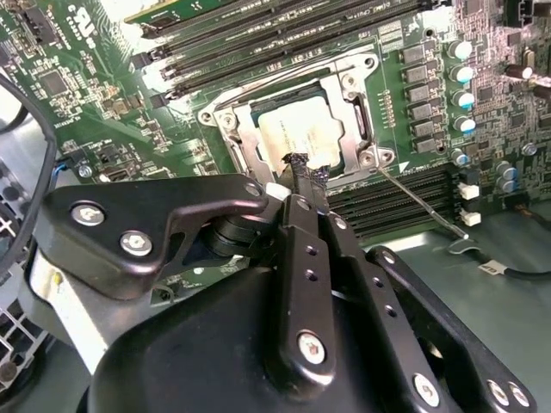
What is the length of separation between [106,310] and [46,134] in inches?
6.54

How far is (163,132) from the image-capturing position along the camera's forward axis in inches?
7.92

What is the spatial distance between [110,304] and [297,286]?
39mm

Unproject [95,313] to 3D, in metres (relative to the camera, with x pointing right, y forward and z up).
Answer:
(-0.035, 0.066, -0.021)

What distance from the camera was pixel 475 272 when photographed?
19.6cm

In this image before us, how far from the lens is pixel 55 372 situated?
23.7 centimetres

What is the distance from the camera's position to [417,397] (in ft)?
0.203

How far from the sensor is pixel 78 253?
67 mm

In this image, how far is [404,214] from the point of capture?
0.733ft

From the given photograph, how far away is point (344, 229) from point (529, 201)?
0.559ft

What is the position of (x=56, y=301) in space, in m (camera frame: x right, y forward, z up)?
(-0.047, 0.073, -0.021)

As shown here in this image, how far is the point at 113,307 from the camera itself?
0.227ft

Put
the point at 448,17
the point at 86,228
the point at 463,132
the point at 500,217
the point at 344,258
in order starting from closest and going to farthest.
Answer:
1. the point at 86,228
2. the point at 344,258
3. the point at 448,17
4. the point at 463,132
5. the point at 500,217

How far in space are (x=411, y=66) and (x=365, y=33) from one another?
30 millimetres

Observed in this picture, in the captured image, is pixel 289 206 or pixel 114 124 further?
pixel 114 124

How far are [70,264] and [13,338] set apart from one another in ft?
0.670

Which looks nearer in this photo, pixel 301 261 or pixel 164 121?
pixel 301 261

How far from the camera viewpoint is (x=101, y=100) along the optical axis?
0.631ft

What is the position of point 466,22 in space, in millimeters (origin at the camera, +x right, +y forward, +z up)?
(96, 169, 91)

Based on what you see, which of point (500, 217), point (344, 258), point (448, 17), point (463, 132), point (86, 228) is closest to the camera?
point (86, 228)

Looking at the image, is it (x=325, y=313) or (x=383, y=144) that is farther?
(x=383, y=144)

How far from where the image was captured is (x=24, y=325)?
22.3cm

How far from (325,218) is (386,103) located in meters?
0.100
